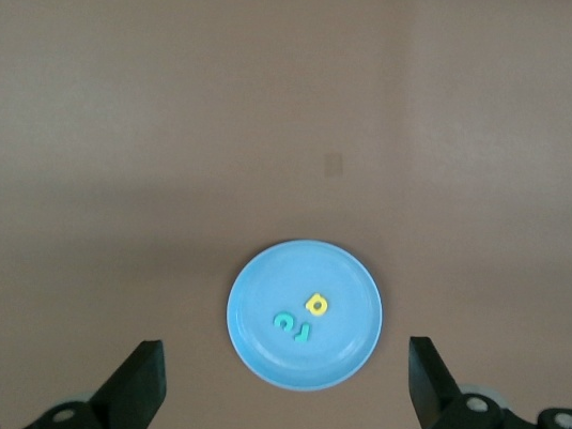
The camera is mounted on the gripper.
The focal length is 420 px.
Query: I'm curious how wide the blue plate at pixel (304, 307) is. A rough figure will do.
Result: 199 mm
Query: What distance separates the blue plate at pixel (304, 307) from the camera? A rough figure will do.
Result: 550 mm
